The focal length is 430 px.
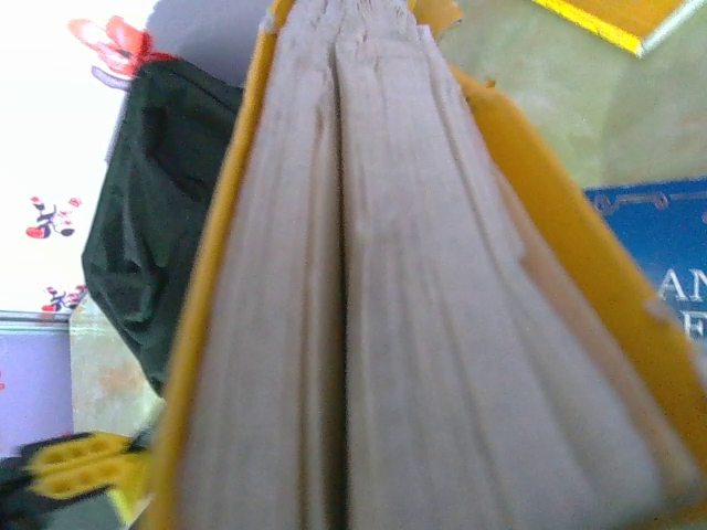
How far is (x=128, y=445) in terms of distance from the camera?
276 millimetres

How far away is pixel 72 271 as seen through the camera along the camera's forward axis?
29.22 inches

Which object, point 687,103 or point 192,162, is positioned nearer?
point 687,103

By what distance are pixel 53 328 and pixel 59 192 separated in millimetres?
379

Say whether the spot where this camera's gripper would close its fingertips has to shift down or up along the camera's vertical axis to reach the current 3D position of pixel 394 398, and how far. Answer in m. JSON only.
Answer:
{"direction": "up", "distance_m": 0.019}

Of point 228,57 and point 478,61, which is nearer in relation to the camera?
point 478,61

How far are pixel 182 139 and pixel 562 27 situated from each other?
31.8 cm

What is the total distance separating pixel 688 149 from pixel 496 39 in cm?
14.5

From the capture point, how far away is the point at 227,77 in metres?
0.52

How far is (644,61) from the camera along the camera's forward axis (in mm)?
232

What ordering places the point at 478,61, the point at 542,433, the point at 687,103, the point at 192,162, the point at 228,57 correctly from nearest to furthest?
the point at 542,433
the point at 687,103
the point at 478,61
the point at 192,162
the point at 228,57

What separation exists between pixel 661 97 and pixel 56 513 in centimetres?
38.4

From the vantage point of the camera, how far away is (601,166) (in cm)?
24.0

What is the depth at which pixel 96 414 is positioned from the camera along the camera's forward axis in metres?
0.66

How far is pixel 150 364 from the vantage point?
16.94 inches

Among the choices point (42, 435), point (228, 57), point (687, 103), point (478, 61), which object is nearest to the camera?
point (687, 103)

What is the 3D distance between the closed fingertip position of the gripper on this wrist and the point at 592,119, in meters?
0.24

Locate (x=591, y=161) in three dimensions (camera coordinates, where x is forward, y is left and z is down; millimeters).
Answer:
(243, -134, -59)

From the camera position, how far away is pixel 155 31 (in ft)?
1.49

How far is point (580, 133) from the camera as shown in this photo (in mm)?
249

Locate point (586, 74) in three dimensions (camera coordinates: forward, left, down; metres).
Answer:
(0.251, -0.135, -0.113)

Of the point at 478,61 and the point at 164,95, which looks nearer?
the point at 478,61

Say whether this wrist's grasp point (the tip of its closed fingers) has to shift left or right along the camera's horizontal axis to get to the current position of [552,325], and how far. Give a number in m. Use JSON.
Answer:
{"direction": "right", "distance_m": 0.027}

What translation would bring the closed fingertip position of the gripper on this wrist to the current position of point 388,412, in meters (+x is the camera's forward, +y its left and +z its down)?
(-0.036, -0.002, -0.017)

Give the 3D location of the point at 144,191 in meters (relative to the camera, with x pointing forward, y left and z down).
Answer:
(0.411, 0.204, -0.071)

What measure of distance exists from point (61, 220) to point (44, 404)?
0.37m
